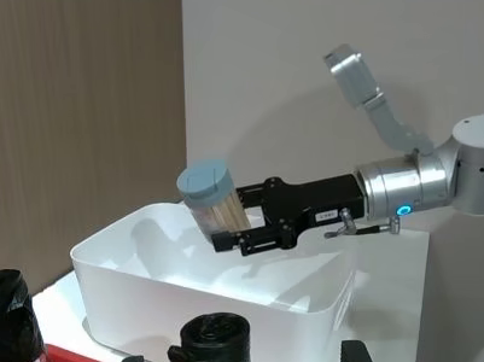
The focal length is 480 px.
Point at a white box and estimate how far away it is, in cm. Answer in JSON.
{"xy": [283, 286], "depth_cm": 64.2}
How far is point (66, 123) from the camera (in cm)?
67.2
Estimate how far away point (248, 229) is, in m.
0.465
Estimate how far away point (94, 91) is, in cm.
71.6
